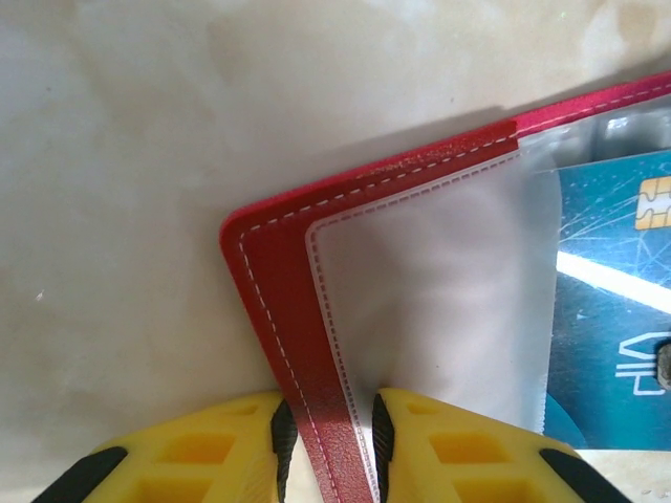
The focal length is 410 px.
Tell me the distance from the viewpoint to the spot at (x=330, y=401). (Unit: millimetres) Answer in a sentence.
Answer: The range from the camera to the spot at (x=330, y=401) is 89mm.
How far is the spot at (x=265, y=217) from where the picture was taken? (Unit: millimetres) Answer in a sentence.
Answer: The camera depth at the spot at (x=265, y=217) is 70mm.
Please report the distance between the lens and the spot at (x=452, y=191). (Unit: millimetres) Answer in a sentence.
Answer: In camera coordinates, the spot at (x=452, y=191) has a depth of 77mm.
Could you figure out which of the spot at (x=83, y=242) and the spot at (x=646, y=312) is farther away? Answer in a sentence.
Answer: Of the spot at (x=83, y=242) and the spot at (x=646, y=312), the one farther from the camera is the spot at (x=646, y=312).
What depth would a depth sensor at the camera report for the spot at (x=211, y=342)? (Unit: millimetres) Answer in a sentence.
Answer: From the viewpoint of this photo, the spot at (x=211, y=342) is 79mm away.
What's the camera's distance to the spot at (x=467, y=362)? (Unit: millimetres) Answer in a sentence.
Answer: From the lens, the spot at (x=467, y=362) is about 95mm away.
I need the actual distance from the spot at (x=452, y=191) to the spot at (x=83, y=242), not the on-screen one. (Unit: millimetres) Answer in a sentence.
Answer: A string stretched from the spot at (x=452, y=191) to the spot at (x=83, y=242) would measure 64mm.
